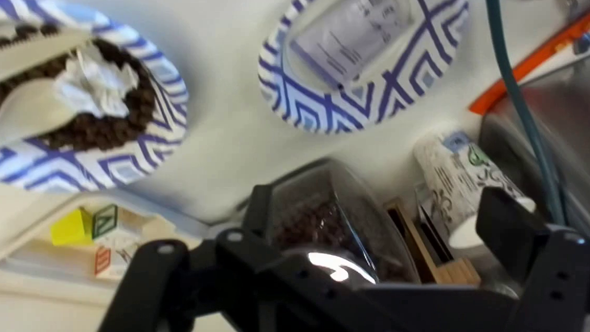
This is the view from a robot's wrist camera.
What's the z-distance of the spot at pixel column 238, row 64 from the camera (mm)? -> Approx. 280 millimeters
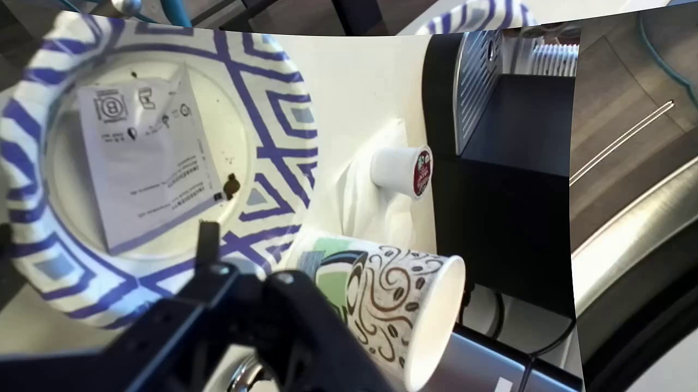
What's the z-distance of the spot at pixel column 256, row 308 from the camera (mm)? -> Approx. 104 millimeters
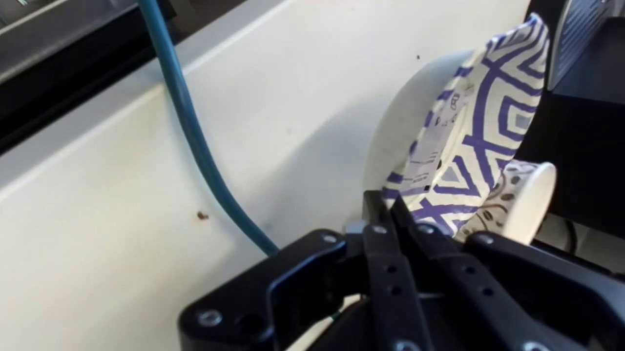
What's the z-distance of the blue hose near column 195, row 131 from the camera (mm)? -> Approx. 173 millimeters
